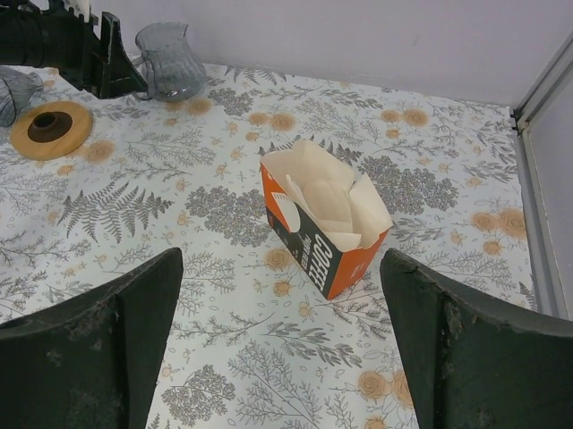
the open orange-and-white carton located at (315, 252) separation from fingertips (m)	0.22
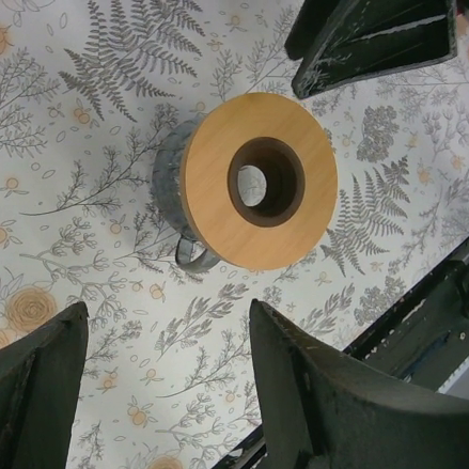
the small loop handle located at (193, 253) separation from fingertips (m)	0.24
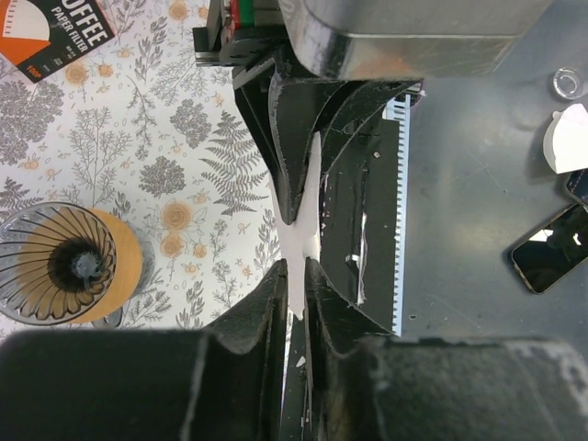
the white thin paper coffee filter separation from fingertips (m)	0.05
